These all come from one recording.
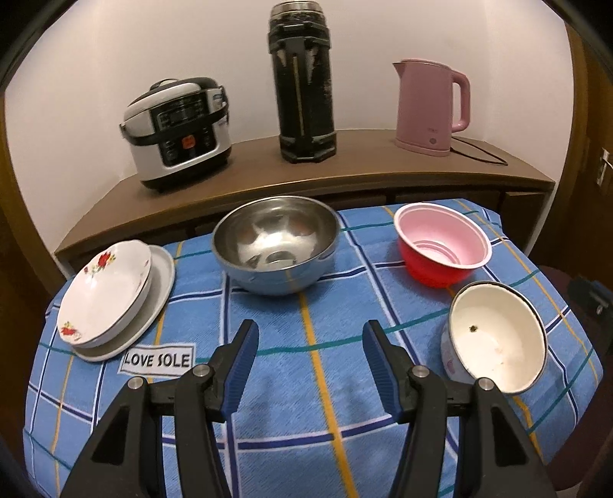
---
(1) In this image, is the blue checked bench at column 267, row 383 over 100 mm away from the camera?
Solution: yes
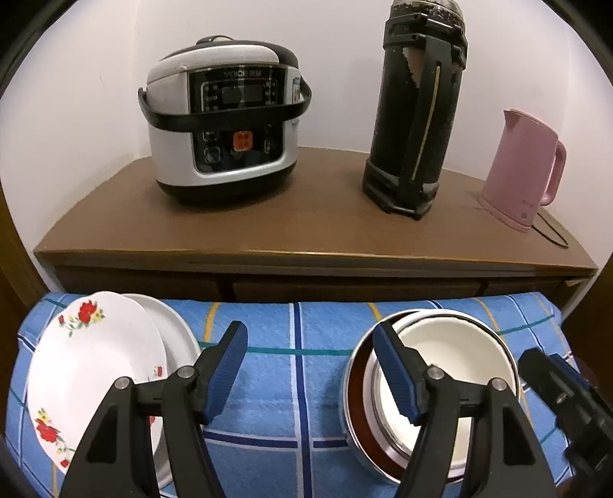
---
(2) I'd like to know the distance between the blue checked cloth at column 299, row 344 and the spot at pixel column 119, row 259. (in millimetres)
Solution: 218 mm
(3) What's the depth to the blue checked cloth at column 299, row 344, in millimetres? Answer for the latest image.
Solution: 190 mm
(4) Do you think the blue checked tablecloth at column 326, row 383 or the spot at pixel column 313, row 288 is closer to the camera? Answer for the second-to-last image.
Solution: the blue checked tablecloth at column 326, row 383
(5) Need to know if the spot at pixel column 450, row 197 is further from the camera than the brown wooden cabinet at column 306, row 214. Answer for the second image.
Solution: yes
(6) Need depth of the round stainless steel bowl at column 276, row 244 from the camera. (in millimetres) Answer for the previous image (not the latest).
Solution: 261 mm
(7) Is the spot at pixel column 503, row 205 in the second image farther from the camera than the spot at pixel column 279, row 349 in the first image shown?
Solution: yes
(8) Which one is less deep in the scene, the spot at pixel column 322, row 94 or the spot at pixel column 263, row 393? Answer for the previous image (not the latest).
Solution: the spot at pixel column 263, row 393
